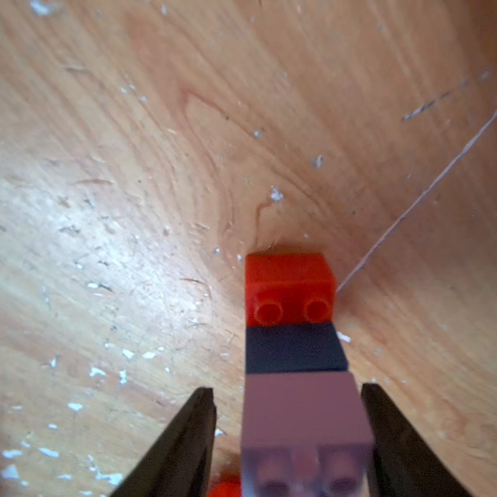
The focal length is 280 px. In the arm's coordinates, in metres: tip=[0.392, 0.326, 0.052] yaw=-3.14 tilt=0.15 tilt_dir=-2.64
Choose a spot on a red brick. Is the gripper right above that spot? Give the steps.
Red brick: pixel (290, 288)
Where the gripper would land: (280, 333)
Error right in the image ≈ 0.001 m
Error up in the image ≈ 0.036 m
Image right, in the arm's axes = (cos(yaw), sin(yaw)) = (cos(-3.14), sin(-3.14)) = (-1.000, -0.002)
Image up, in the arm's axes = (-sin(yaw), cos(yaw)) = (0.002, -1.000)
Move = error right × image right + error up × image up = 0.001 × (-1.000, -0.002) + 0.036 × (0.002, -1.000) = (-0.001, -0.036) m
Goal = tip + move = (0.392, 0.326) + (-0.001, -0.036) = (0.391, 0.290) m
Length of the move = √((-0.001)² + (-0.036)²) = 0.036 m
Lined up (within 0.02 m)? 0.036 ≥ 0.02, so no
